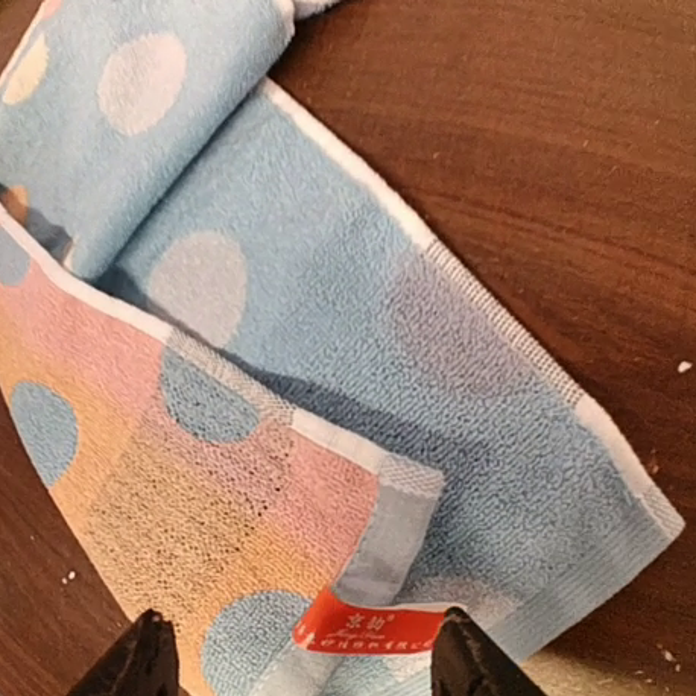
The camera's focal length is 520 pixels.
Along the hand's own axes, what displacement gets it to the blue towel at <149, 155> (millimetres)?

55 mm left; 86 mm up; 127 mm forward.

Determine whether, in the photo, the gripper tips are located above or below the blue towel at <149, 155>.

Below.

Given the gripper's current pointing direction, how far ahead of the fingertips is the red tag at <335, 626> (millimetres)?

Roughly 10 mm.

